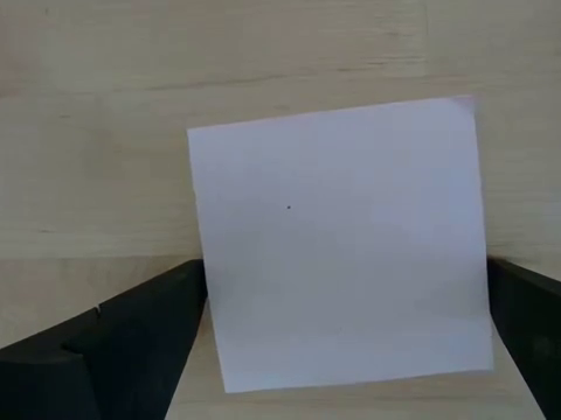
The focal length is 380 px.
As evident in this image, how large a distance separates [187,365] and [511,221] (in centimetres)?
10.1

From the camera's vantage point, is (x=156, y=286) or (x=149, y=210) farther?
(x=149, y=210)

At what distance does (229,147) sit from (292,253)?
0.034 meters

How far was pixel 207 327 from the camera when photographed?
0.111m

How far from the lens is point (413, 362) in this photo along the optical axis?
10.5 centimetres

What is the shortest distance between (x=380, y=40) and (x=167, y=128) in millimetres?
62

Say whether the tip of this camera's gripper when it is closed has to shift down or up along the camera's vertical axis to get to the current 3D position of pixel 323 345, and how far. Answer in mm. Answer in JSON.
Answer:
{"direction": "down", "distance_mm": 18}

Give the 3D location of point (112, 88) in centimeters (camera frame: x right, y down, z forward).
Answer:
(-4.6, -3.4, 10.7)

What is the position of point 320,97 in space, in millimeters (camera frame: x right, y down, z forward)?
(11, -30, 102)

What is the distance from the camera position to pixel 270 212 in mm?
104

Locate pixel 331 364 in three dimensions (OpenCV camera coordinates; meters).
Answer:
(0.015, 0.044, 0.107)

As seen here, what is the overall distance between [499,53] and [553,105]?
0.020 metres

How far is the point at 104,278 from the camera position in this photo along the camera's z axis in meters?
0.113

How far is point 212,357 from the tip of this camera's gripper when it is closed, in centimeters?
4.3

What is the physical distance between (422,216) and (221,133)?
0.193 ft

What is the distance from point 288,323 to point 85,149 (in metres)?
0.075

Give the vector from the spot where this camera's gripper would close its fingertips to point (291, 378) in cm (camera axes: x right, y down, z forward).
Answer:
(-1.3, 2.9, 0.0)

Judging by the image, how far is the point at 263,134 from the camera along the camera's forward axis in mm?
103

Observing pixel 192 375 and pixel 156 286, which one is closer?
pixel 156 286

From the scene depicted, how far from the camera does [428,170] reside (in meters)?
0.099

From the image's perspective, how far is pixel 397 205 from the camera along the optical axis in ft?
0.330

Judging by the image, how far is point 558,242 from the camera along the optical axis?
0.099 meters

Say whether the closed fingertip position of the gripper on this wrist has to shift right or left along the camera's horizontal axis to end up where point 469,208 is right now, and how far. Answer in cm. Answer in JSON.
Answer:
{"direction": "right", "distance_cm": 3.4}

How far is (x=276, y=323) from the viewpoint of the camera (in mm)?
107
